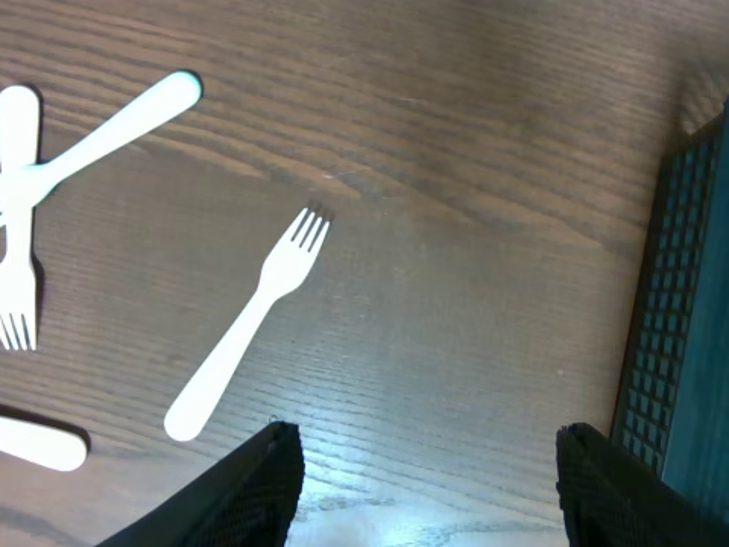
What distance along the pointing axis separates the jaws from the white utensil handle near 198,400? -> 16.6 centimetres
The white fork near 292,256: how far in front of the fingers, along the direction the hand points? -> 20.9 centimetres
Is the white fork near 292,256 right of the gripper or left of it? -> Left
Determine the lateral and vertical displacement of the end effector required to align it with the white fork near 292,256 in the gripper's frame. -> Left: 8.1 centimetres, down: 5.2 centimetres
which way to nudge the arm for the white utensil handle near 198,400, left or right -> Left
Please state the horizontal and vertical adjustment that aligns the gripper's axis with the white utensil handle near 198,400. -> Left: 13.7 centimetres, down: 13.0 centimetres
